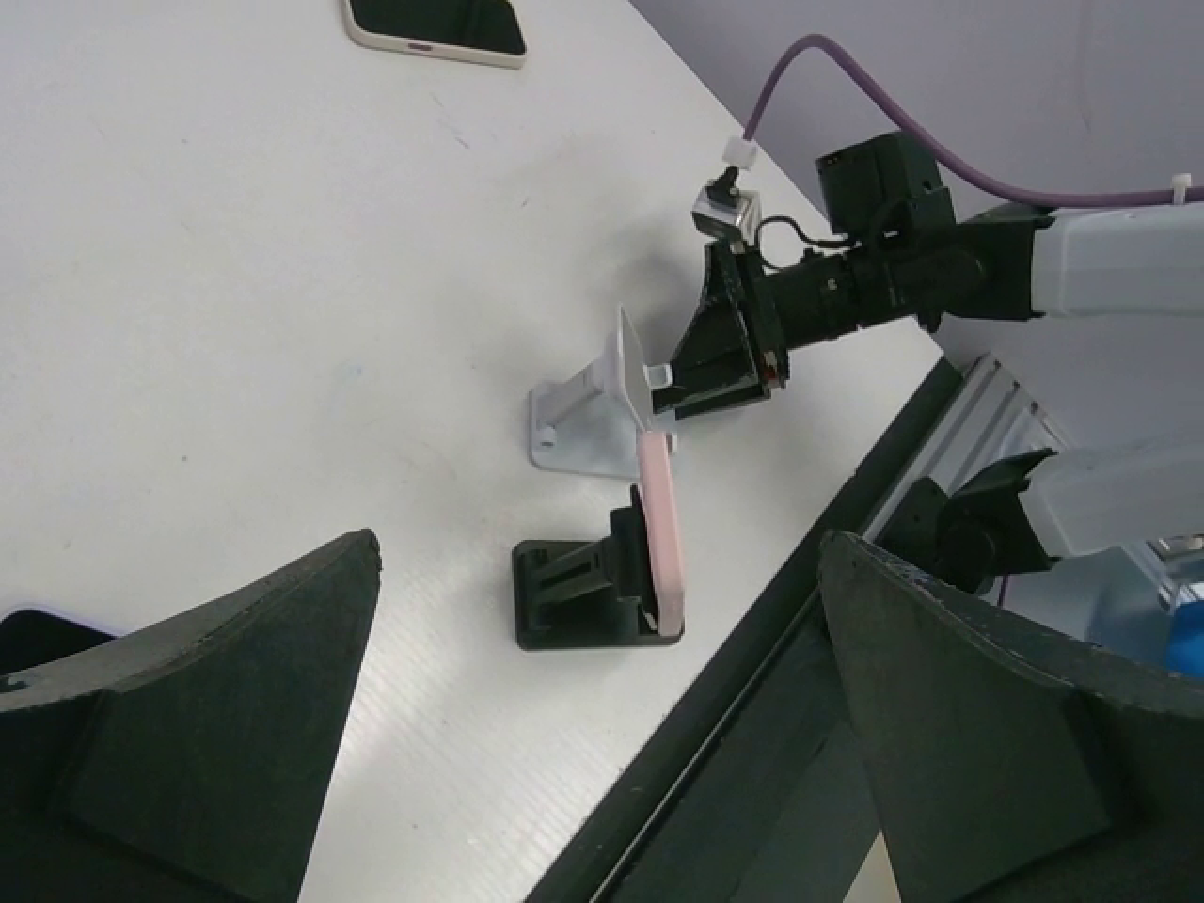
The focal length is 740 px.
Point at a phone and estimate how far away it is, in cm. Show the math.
Position in the image: (448, 29)
Endpoints: (350, 33), (522, 33)
Span in the image = 522 − 350 = 172 px
Physical span ≈ 14.8 cm
Depth = focal length × physical span / span in the image = 740 × 14.8 / 172 = 63.7 cm
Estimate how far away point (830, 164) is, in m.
0.481
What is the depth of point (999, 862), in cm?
8.3
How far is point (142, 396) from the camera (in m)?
0.418
